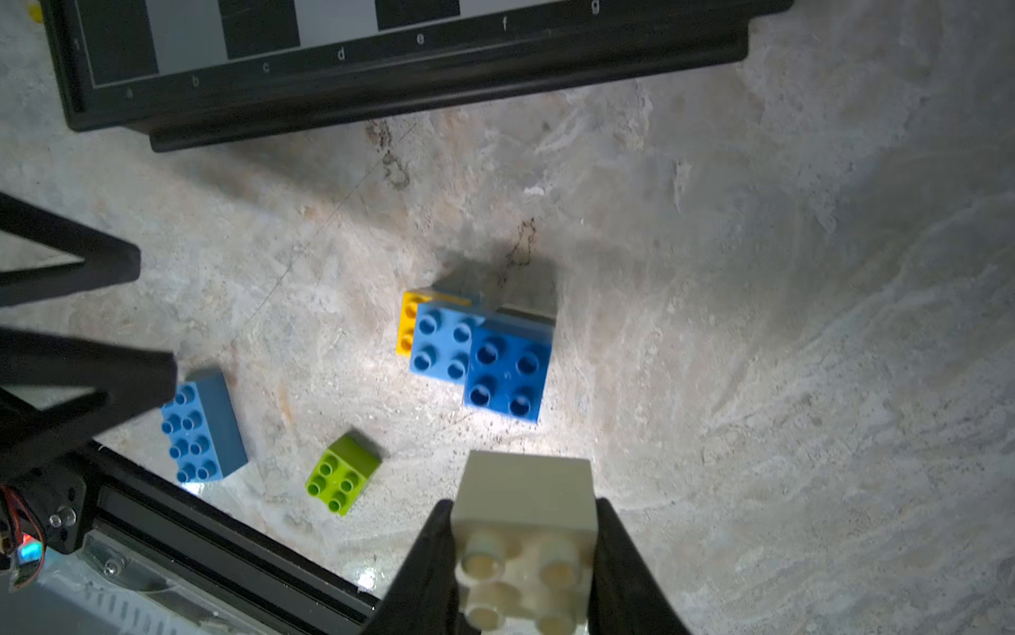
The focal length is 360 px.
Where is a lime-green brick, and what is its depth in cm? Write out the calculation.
Position in the image: (344, 473)
Edge pixels: (321, 456), (365, 486)
Apparent size = √((365 - 321)² + (486 - 456)²) = 53 px
Actual size ≈ 3.3 cm
Distance from the camera = focal length · actual size / apparent size = 360 · 3.3 / 53 = 22.4 cm
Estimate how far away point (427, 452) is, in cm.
23.9
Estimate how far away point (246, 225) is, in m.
0.225
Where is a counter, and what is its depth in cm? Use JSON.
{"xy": [768, 330], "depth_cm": 20.8}
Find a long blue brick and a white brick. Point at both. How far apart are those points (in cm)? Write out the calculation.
Long blue brick: pixel (203, 429), depth ≈ 23.1 cm
White brick: pixel (526, 483), depth ≈ 7.8 cm
Difference across the image ≈ 20.9 cm
Depth difference = 23.1 - 7.8 = 15.3 cm
Distance = √(difference across the image² + depth difference²) = √(20.9² + 15.3²) = 25.9 cm
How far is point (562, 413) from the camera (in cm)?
22.6
